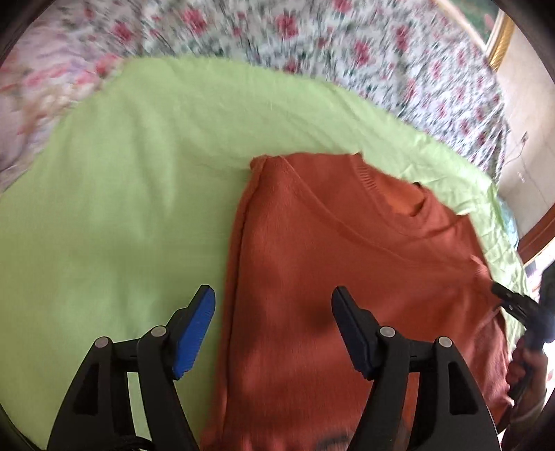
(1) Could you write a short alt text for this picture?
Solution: Black gripper fingers in front of a crumpled reddish-brown cloth on a pale green sheet.
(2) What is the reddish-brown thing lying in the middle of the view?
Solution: A piece of cloth or clothing
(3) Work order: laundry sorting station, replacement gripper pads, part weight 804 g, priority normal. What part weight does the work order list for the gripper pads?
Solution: The work order lists a part weight of 804 g.
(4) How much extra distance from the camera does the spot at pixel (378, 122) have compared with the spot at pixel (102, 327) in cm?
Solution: Approximately 22.3 centimetres
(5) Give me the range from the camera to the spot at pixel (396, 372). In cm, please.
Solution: Approximately 5.2 centimetres
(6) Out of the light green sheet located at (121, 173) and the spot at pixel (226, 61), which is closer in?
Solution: The light green sheet located at (121, 173)
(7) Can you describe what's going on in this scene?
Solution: A rumpled reddish-brown cloth lies on a light green sheet, with floral-patterned fabric behind it and along the sides. Black gripper fingers reach in from the bottom edge, and another dark gripper-like device and part of a hand appear at the right.
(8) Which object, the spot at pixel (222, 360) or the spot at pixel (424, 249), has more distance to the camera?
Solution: The spot at pixel (424, 249)
